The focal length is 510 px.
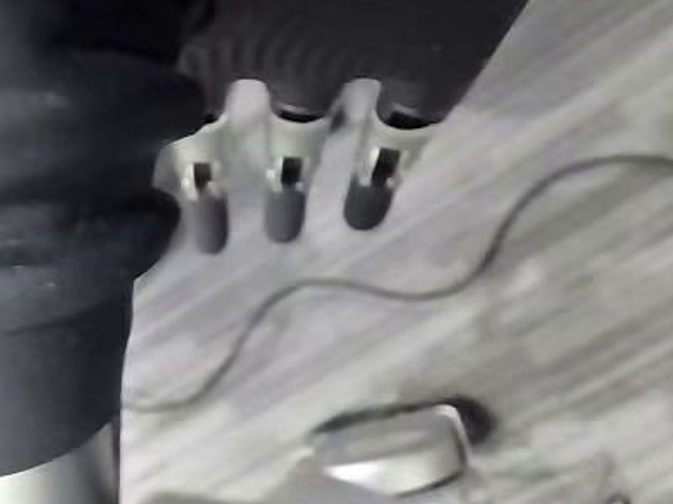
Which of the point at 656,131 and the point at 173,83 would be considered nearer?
the point at 173,83

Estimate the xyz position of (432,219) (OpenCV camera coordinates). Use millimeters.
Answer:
(115, -38, 663)

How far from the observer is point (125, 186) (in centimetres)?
5.9

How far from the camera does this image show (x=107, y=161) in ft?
0.18

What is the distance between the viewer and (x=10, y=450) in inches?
2.68

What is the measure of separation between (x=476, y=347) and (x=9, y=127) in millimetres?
605

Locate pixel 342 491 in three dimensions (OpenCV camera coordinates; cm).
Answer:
(0.4, 11.8, 24.7)

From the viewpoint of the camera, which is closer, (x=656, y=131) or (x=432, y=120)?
(x=432, y=120)

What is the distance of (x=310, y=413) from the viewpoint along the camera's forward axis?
23.80 inches

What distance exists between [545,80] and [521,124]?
6.3 centimetres

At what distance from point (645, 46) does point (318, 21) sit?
744mm

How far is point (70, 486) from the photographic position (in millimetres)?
126

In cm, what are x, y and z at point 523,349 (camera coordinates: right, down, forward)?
(20.5, 11.0, 60.2)

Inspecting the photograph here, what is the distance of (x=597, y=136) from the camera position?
2.197 ft

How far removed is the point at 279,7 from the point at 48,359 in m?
0.06

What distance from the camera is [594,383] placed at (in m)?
0.58

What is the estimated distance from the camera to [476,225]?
65.4 cm

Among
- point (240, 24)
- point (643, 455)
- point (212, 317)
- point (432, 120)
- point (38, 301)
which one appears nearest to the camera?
point (38, 301)

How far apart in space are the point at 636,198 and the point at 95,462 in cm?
65.6

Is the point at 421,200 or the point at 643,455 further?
the point at 421,200

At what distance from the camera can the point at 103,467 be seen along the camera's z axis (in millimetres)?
137

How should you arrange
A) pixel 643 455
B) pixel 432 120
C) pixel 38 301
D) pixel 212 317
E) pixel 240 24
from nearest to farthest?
pixel 38 301, pixel 240 24, pixel 432 120, pixel 643 455, pixel 212 317

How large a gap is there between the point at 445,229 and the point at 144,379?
16.89 inches
